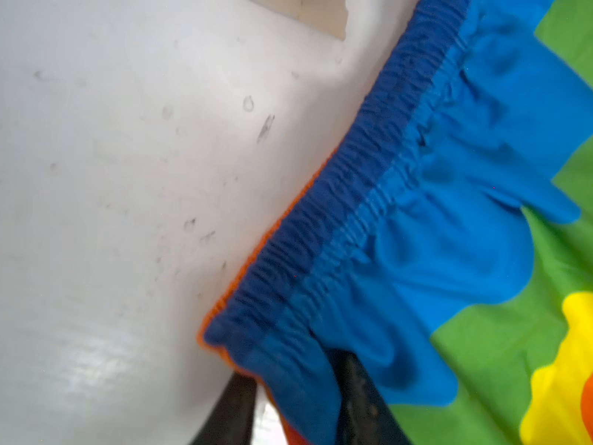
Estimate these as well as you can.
From the camera, how far is pixel (477, 427) (meters)? A rough figure will do. Format: JSON
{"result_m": 0.11}

Camera-to-pixel (191, 202) range (meters)? A rough figure will do. Format: JSON
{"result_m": 0.09}

Compute the norm of the vector from pixel (191, 202) to pixel (85, 252). Measure in meters. A rough figure will do. Format: JSON
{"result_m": 0.04}

Need the closer of pixel (85, 252) and pixel (474, 138) to the camera. Format: JSON
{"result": "pixel (85, 252)"}

Depth to pixel (493, 208), please. Measure in meters. A rough figure will do. Format: JSON
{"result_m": 0.11}

I want to know how far pixel (487, 224) is from the camera. Measure in meters. A rough figure will do. Format: JSON
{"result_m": 0.11}

Pixel (54, 188): less than 0.2m from camera? Format: JSON
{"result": true}

